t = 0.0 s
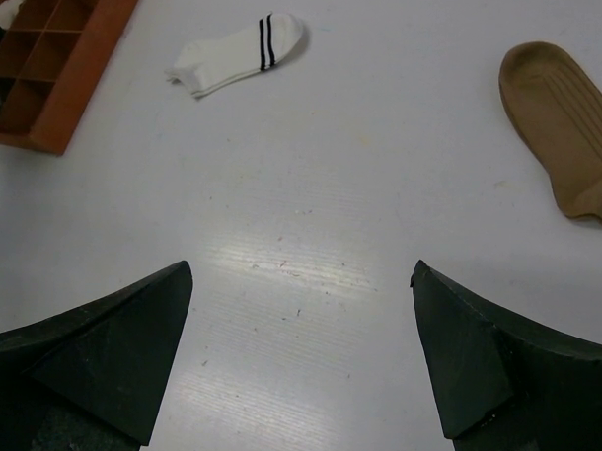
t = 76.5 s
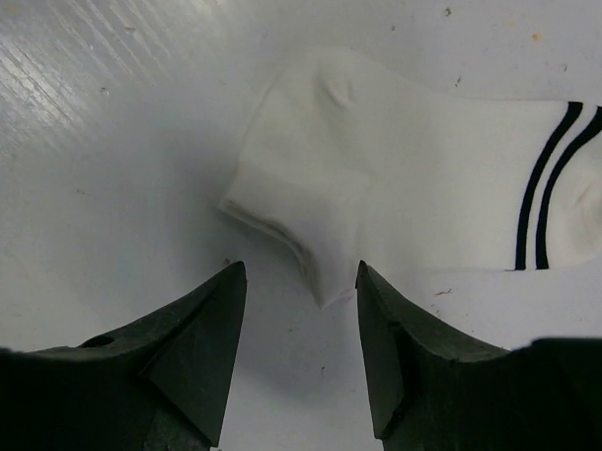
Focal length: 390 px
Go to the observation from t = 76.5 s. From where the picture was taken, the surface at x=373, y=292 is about 11.1 cm away.
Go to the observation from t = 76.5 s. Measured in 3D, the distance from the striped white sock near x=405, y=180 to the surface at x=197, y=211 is 8.4 cm.
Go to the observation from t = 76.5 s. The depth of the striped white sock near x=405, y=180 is 16.0 cm.
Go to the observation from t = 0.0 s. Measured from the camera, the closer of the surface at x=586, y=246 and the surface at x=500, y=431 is the surface at x=500, y=431.
